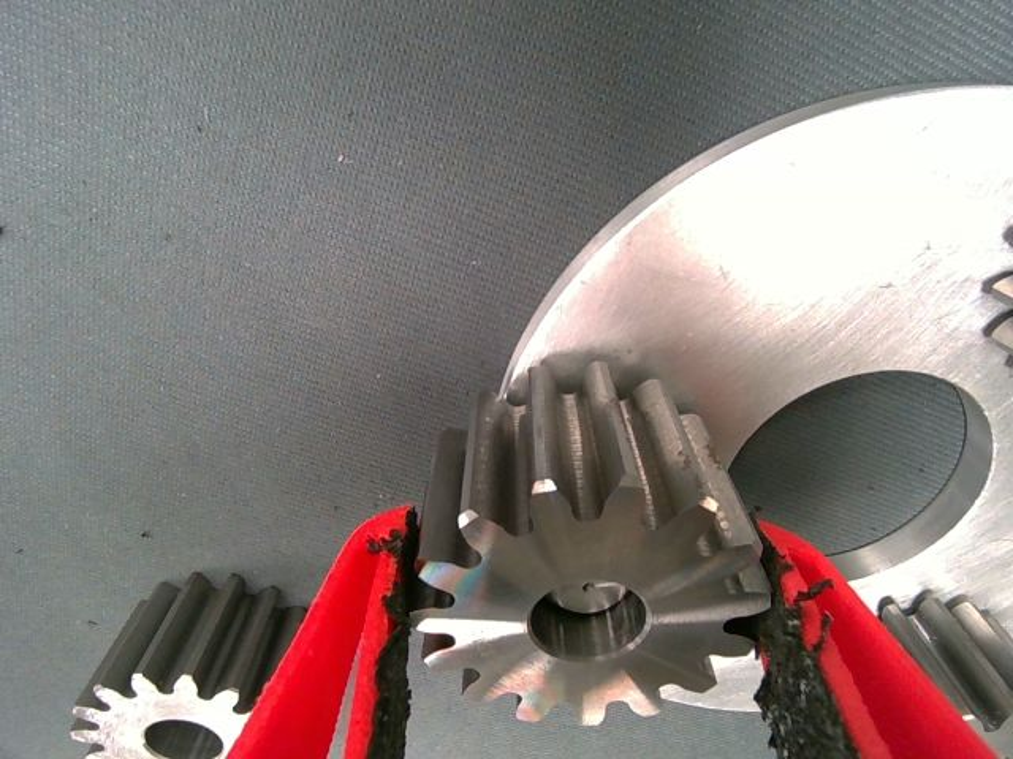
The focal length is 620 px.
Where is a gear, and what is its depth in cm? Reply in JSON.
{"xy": [603, 517], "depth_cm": 7.4}
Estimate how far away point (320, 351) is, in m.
0.11
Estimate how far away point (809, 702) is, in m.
0.07
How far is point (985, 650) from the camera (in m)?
0.12
